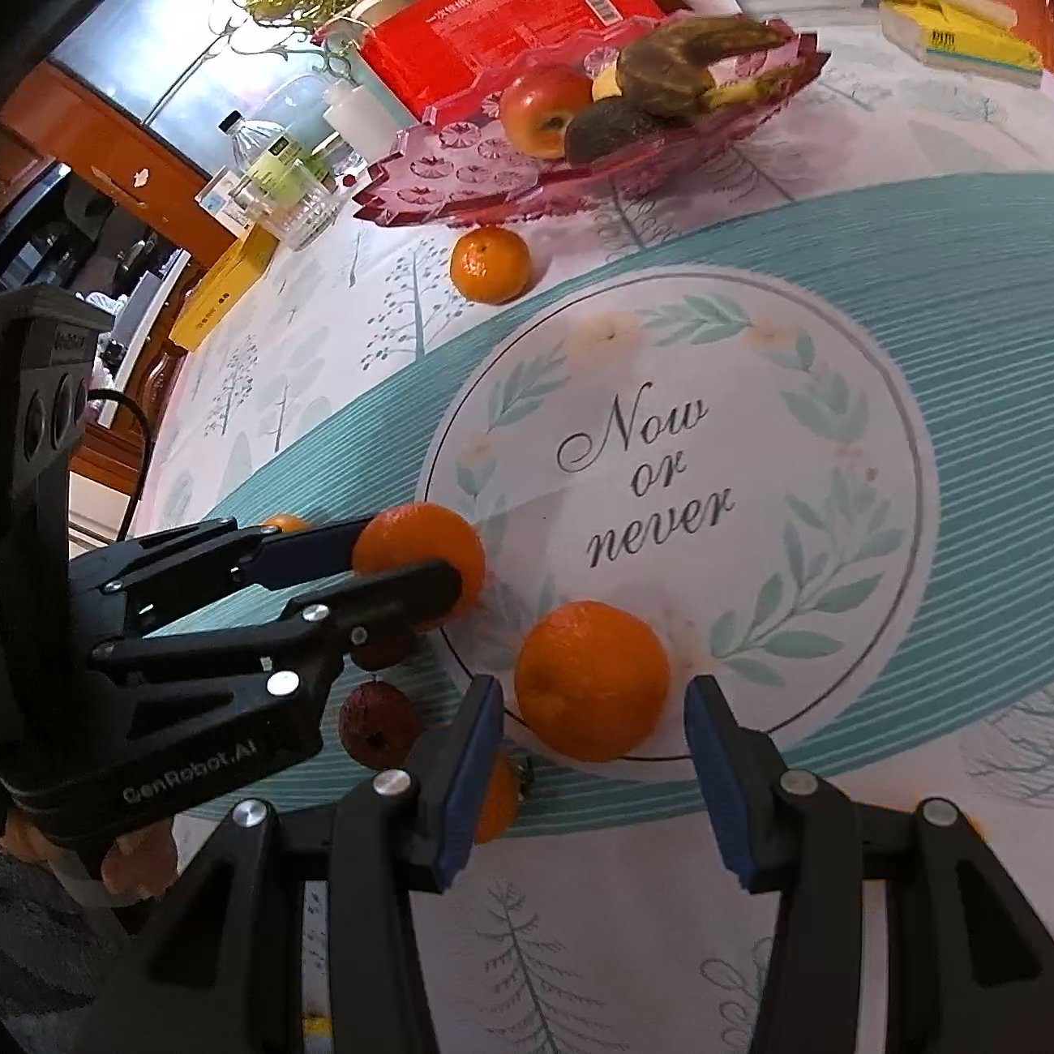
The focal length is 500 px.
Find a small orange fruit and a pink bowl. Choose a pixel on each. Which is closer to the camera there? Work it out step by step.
Small orange fruit: pixel (593, 674), depth ~ 12.0 cm
Pink bowl: pixel (453, 169), depth ~ 24.4 cm
Compare the depths: 12.0 < 24.4
Closer to the camera: small orange fruit
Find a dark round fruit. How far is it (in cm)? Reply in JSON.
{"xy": [381, 726], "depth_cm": 15.7}
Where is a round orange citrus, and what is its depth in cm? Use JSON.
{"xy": [417, 532], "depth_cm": 14.9}
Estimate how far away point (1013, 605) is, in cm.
11.3
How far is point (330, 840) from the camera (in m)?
0.06
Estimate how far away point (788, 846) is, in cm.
6.3
